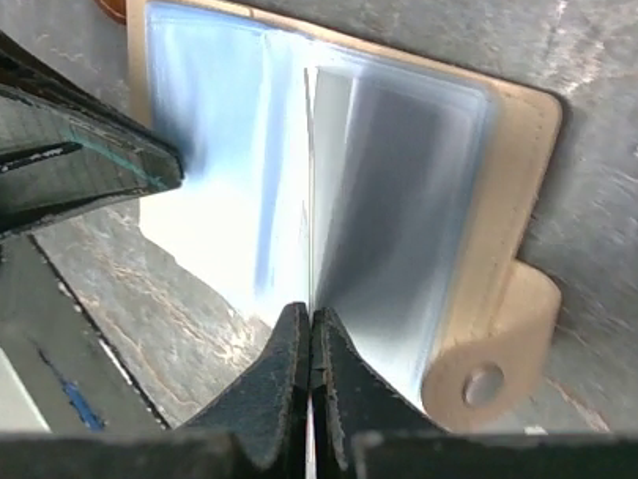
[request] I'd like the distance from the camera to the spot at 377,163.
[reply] 6.6 in
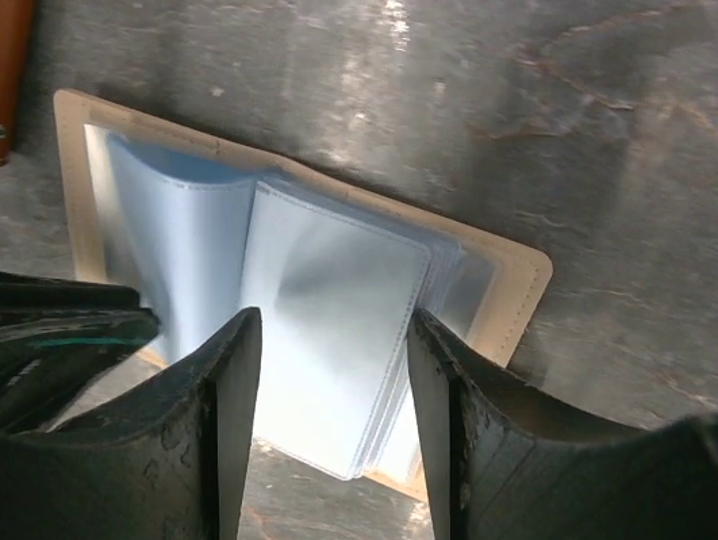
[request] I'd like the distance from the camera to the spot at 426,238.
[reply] 5.6 in
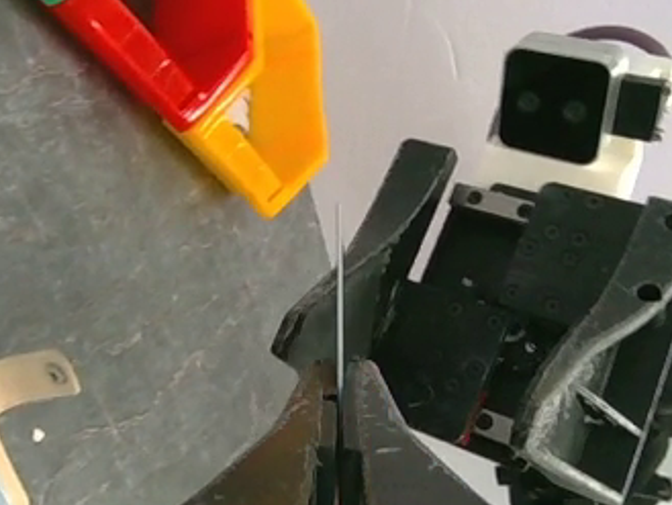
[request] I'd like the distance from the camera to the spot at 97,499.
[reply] 15.3 in
